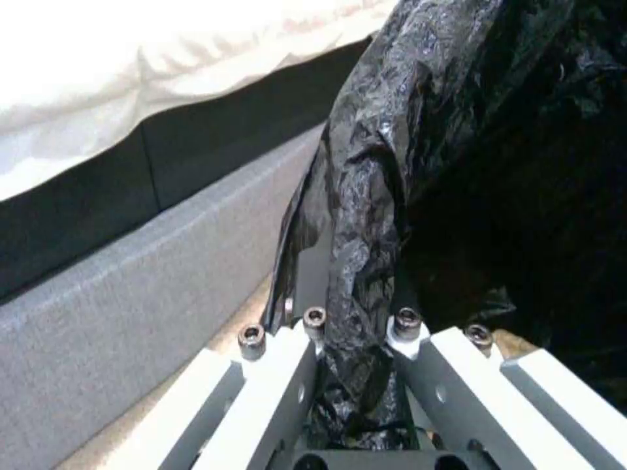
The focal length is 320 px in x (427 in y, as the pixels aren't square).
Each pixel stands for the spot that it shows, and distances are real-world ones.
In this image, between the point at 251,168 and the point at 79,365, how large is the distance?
0.314 meters

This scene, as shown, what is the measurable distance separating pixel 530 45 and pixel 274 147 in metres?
0.493

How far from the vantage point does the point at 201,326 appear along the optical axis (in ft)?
1.662

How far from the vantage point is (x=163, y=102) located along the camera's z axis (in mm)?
363

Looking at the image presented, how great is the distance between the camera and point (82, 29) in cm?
26.3

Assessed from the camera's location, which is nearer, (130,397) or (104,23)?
(104,23)

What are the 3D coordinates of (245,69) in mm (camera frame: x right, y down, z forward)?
(-94, -171, 433)

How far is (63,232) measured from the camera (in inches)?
13.18

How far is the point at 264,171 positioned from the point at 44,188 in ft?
1.031

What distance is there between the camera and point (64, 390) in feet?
1.193

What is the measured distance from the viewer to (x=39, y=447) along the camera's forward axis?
1.184 feet

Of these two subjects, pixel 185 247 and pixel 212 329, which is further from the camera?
pixel 212 329

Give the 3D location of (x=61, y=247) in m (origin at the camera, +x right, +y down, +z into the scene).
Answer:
(-0.269, 0.008, 0.337)

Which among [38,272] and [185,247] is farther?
[185,247]

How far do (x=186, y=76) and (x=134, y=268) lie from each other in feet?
0.611

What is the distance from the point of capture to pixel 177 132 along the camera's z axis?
414 millimetres

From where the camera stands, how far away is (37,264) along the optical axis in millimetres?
323
